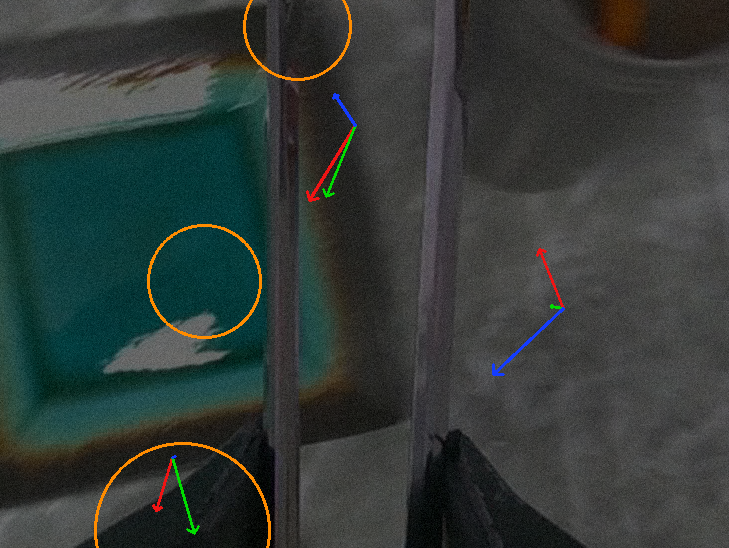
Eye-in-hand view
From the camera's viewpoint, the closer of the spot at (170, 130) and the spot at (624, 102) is the spot at (624, 102).
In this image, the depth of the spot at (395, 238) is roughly 0.395 m.
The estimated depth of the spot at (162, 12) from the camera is 0.404 m.
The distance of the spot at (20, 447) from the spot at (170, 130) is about 0.162 m.
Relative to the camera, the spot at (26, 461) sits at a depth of 0.348 m.
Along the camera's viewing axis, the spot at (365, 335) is 0.367 m out.
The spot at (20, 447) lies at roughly 0.350 m from the camera.
